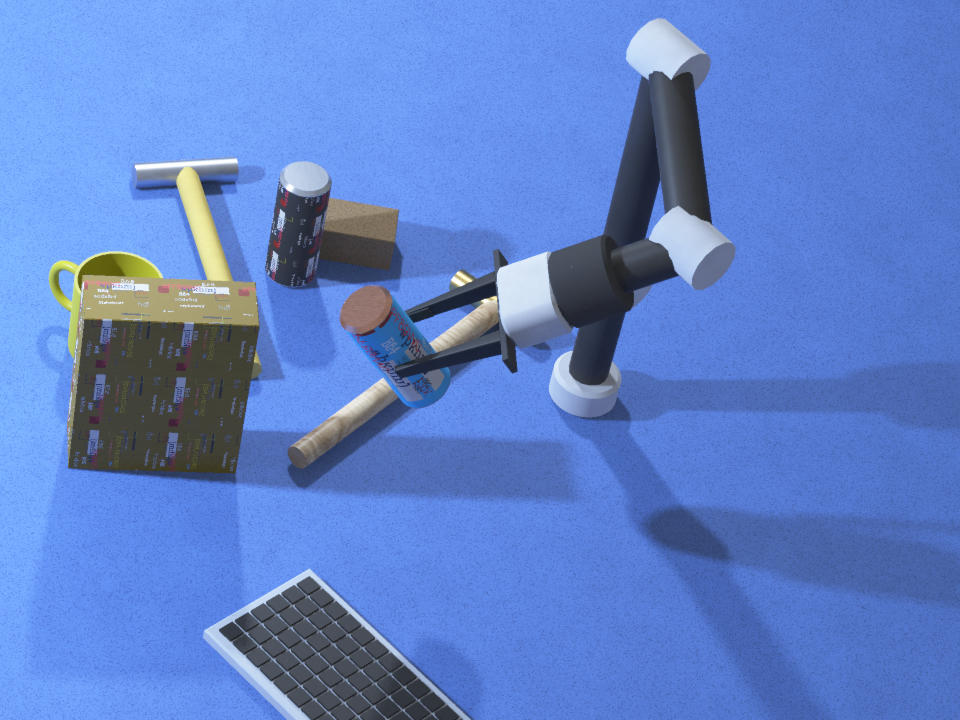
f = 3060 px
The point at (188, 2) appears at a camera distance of 3.46 meters.
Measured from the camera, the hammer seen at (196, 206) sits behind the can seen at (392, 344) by 0.42 meters.
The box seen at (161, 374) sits 2.85 meters from the camera.
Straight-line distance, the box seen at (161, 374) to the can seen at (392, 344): 0.23 meters.
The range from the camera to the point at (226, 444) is 2.93 meters.
